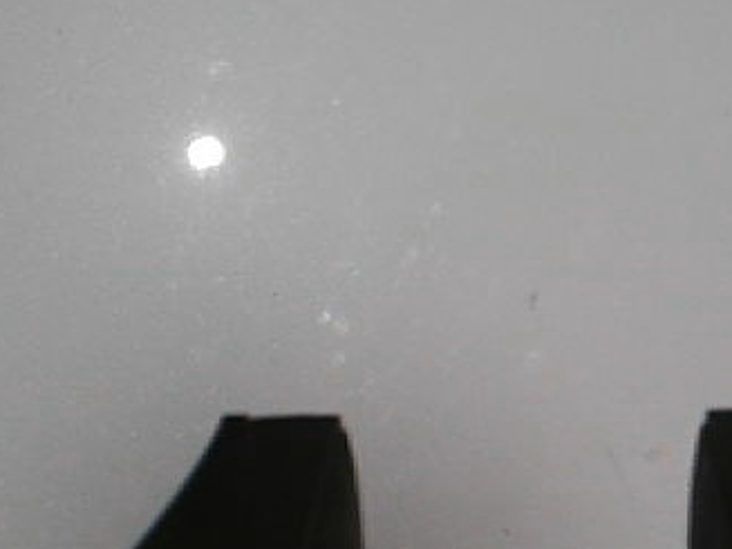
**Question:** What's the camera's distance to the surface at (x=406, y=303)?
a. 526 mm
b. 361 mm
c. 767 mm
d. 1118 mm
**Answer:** b. 361 mm

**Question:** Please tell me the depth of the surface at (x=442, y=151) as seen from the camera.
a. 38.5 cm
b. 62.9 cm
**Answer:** a. 38.5 cm

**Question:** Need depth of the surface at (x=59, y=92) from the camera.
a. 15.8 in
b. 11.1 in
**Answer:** a. 15.8 in

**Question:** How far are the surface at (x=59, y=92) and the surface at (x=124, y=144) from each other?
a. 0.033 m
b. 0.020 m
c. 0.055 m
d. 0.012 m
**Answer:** a. 0.033 m

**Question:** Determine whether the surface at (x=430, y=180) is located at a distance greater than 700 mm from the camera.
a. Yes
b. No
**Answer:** b. No

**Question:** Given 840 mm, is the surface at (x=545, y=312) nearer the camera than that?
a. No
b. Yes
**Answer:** b. Yes

